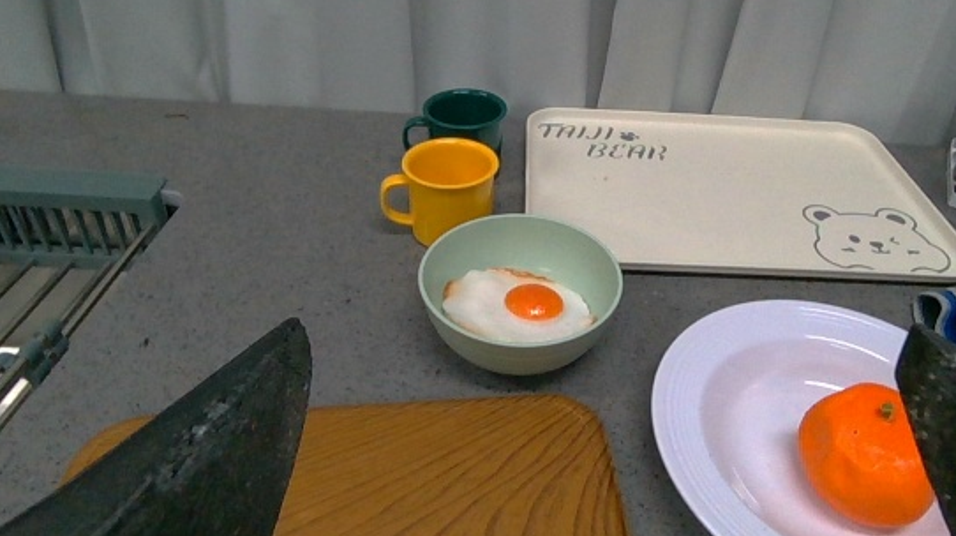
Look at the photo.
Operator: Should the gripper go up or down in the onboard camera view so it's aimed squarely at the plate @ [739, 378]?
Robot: In the picture, down.
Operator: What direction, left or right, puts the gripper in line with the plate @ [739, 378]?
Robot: Pretty sure it's right.
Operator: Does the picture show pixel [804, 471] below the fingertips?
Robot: Yes.
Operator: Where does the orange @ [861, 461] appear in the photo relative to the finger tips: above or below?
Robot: In the photo, the orange @ [861, 461] is below the finger tips.
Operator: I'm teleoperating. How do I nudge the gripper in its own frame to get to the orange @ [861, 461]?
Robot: 157 millimeters to the right, 219 millimeters down and 167 millimeters forward, gripper frame.
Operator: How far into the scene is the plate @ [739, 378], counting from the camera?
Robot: 448 millimeters, roughly.
